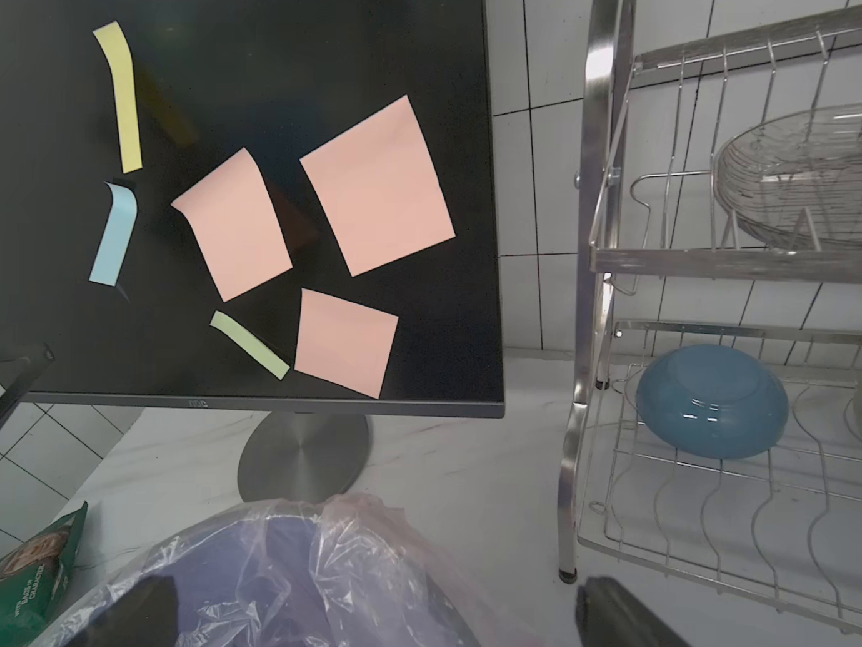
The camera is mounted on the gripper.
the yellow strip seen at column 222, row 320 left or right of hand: left
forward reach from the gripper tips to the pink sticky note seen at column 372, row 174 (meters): 0.219
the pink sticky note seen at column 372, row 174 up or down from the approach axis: up
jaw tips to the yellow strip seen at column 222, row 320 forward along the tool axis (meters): 0.277
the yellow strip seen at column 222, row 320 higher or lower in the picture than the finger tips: higher
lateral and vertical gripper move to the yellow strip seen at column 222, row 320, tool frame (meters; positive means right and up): [-0.139, -0.047]
